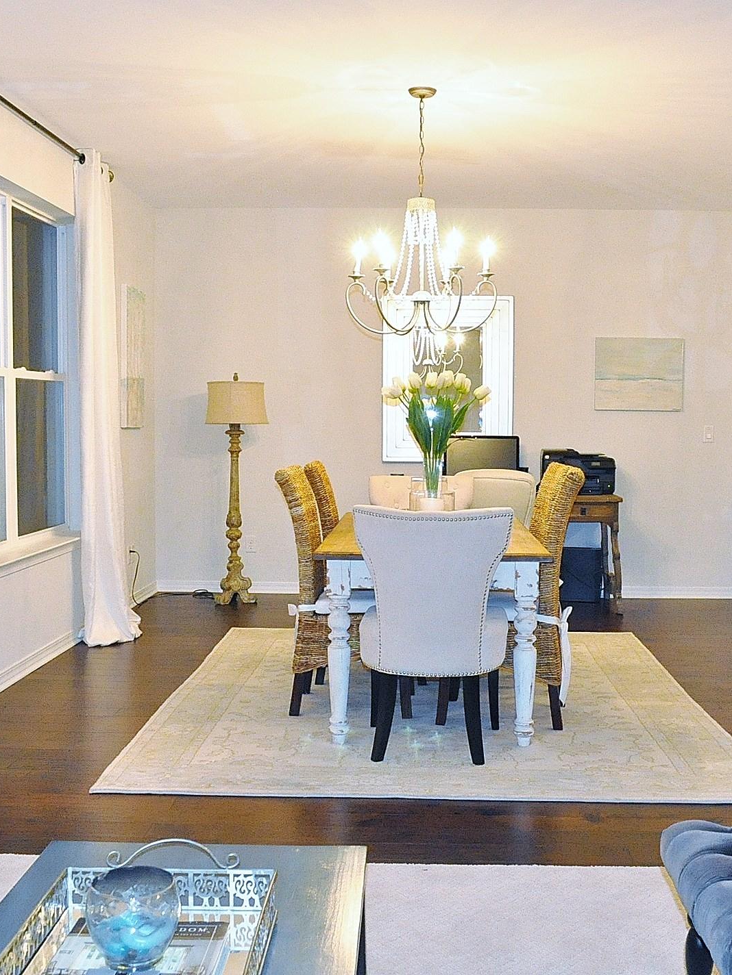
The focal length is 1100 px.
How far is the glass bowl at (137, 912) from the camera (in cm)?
165.4
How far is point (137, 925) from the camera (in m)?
1.594
